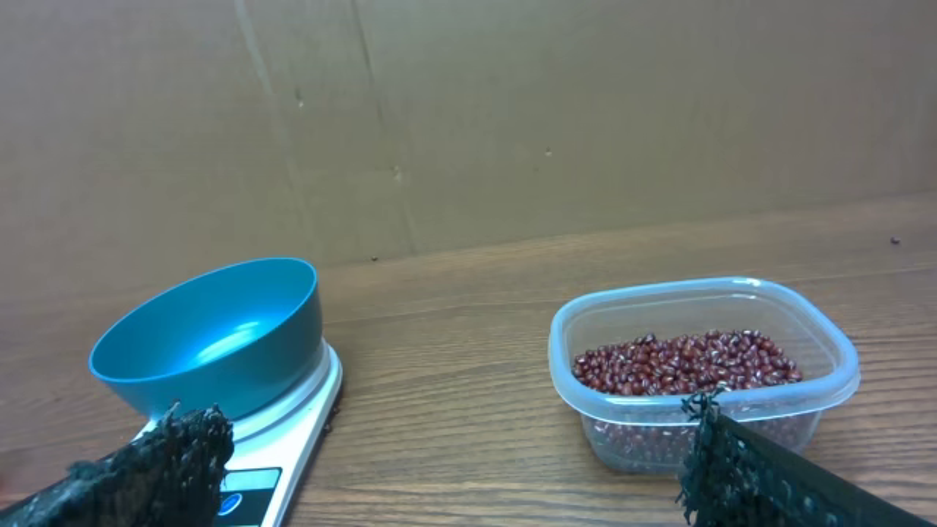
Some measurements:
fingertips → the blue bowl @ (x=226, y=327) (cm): 41
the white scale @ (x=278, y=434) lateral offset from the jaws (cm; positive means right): -14
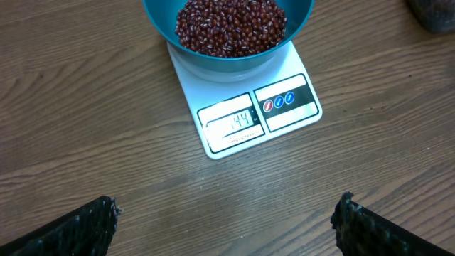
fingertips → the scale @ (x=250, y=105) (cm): 20
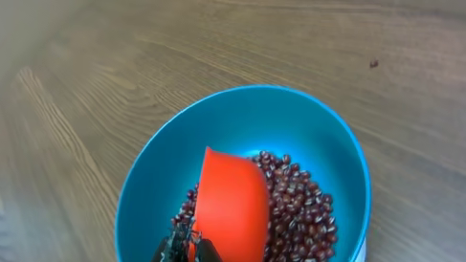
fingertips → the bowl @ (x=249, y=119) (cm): 17
